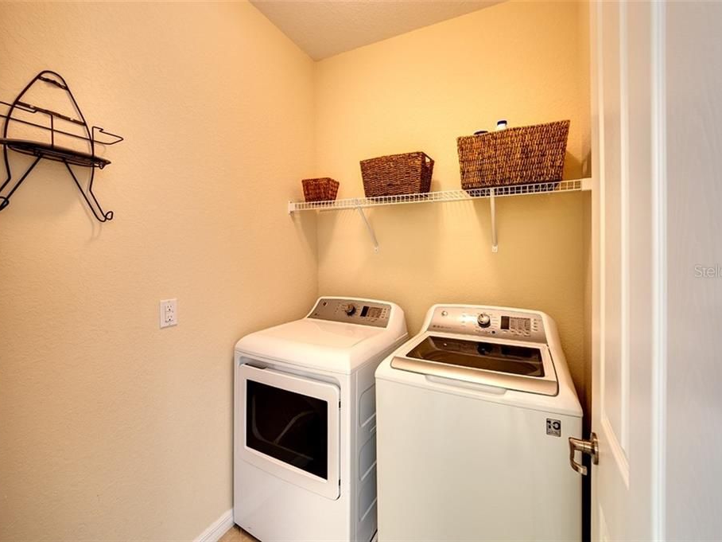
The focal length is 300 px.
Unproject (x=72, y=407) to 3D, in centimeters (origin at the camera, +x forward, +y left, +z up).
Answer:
(103, 100, -47)

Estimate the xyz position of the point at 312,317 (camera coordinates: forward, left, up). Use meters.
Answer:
(2.03, 0.33, -0.31)

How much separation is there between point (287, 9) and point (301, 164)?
0.85 metres

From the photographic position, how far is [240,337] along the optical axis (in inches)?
64.6

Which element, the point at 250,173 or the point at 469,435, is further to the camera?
the point at 250,173

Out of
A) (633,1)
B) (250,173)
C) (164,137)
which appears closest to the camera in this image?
(633,1)

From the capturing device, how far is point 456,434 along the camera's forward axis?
3.67 ft

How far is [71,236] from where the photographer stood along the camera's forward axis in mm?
1018

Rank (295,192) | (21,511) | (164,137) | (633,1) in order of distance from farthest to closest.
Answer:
(295,192) → (164,137) → (21,511) → (633,1)

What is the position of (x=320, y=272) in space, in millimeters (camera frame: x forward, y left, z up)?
(2287, 309, -10)

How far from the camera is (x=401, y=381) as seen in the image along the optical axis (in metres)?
1.21

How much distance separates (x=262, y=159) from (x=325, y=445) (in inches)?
61.3

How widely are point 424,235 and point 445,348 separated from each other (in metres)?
0.76

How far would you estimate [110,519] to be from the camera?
1.14 metres

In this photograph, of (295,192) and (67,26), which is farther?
(295,192)

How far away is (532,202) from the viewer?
1.66m

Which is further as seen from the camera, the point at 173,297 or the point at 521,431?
the point at 173,297

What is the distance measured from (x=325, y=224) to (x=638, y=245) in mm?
1922

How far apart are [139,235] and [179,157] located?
0.40 meters

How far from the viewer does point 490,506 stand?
1076mm

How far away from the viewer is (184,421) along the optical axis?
137cm

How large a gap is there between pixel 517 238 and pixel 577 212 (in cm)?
30

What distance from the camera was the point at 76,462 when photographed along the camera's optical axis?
105cm
